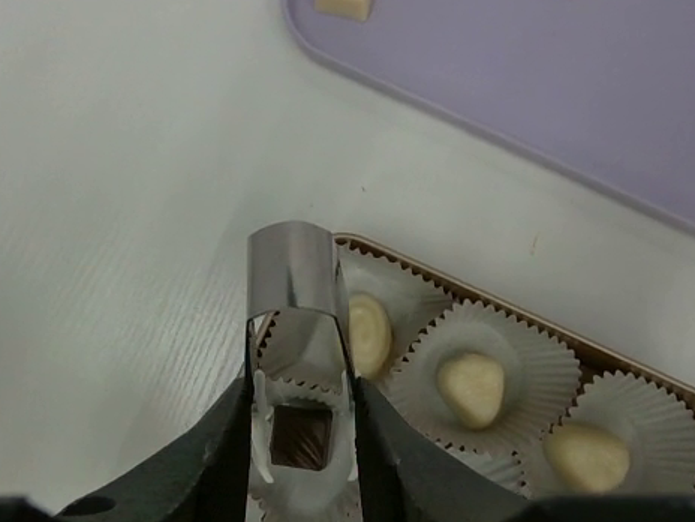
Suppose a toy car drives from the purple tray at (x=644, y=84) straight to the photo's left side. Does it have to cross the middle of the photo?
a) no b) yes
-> b)
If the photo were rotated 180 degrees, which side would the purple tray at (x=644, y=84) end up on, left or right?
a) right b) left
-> b)
